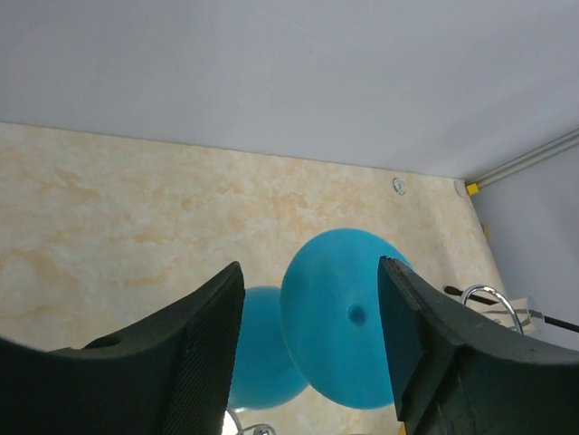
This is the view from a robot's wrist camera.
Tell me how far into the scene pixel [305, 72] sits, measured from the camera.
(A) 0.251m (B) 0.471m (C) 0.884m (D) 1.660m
B
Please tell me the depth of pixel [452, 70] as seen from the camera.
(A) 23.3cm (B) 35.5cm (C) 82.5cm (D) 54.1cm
D
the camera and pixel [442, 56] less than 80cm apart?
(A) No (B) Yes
B
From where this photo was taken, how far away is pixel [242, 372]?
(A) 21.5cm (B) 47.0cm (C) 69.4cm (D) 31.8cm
A
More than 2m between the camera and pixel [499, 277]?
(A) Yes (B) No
B
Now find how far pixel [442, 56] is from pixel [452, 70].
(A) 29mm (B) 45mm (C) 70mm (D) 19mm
B
